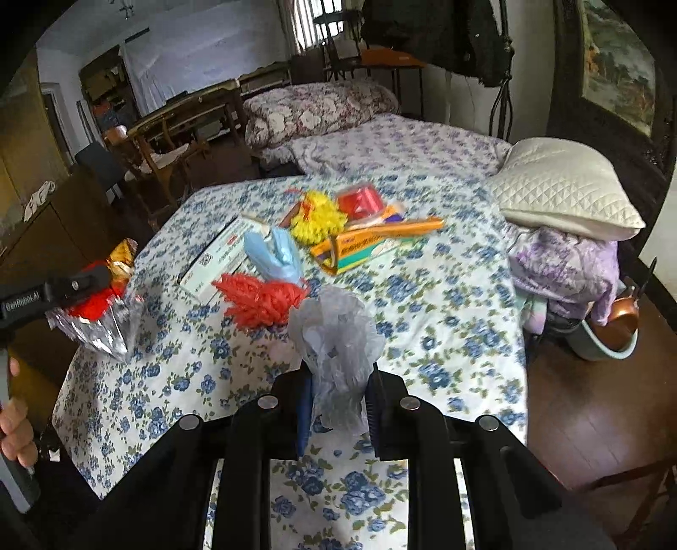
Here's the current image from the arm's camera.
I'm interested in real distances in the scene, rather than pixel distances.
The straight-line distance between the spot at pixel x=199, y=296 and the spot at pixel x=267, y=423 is 183 mm.
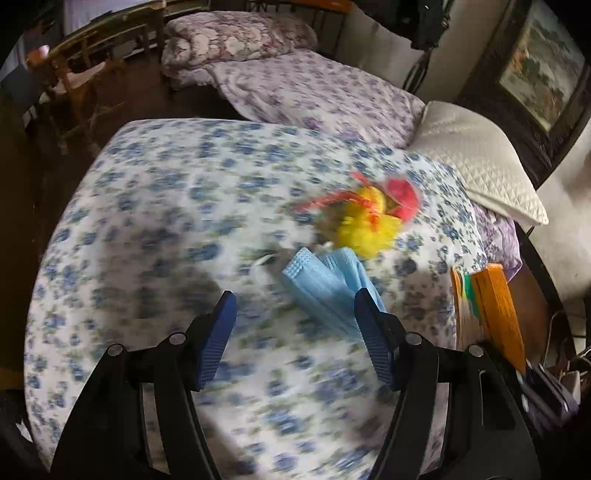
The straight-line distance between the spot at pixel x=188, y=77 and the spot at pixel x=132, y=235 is 1021 mm.
